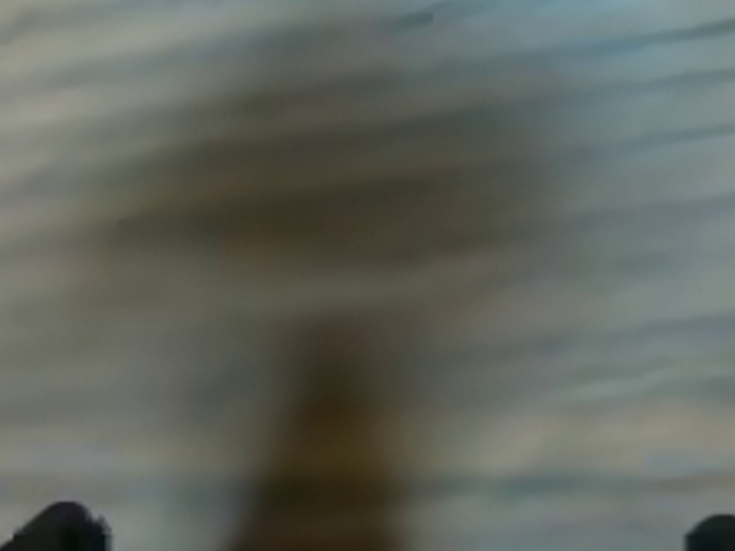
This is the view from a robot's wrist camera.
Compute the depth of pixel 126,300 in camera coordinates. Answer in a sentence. It's 5.9 inches away.
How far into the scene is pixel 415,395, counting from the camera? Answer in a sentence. The depth is 5.9 inches.
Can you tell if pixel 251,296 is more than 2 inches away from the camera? Yes.
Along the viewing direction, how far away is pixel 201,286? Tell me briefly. Roughly 5.8 inches.
